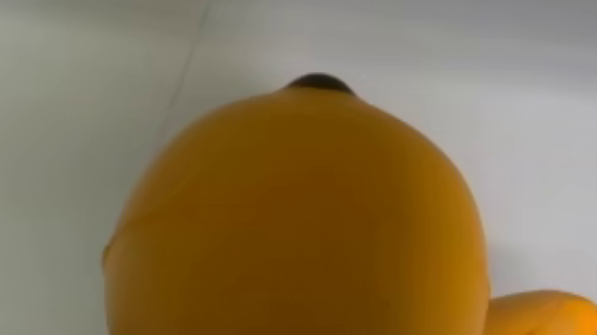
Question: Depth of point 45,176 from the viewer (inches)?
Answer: 8.9 inches.

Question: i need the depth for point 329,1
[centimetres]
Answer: 24.7 centimetres.

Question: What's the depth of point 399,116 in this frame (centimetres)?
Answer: 22.3 centimetres.

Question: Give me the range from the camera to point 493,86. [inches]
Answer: 8.8 inches.

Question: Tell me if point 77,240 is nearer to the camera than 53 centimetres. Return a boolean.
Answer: True

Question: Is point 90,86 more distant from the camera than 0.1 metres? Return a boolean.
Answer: True

